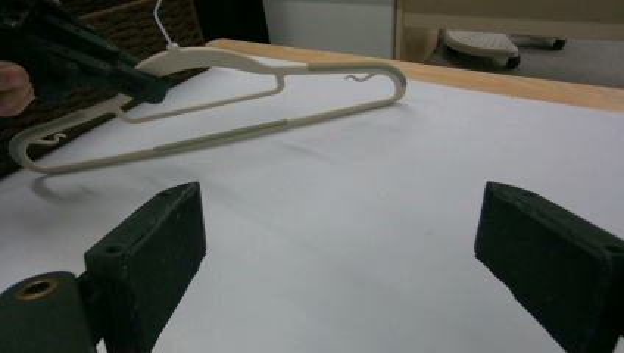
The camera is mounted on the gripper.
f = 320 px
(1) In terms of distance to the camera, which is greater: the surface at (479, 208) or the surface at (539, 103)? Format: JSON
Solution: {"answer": "surface at (539, 103)"}
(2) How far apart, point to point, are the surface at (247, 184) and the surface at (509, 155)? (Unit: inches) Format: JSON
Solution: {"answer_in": 9.2}
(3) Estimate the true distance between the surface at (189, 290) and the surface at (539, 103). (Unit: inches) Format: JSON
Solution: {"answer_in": 14.7}
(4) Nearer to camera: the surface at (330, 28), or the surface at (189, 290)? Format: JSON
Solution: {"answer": "surface at (189, 290)"}
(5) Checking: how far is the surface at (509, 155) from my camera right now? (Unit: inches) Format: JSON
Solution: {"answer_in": 10.9}
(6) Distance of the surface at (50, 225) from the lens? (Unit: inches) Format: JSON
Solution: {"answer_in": 11.3}
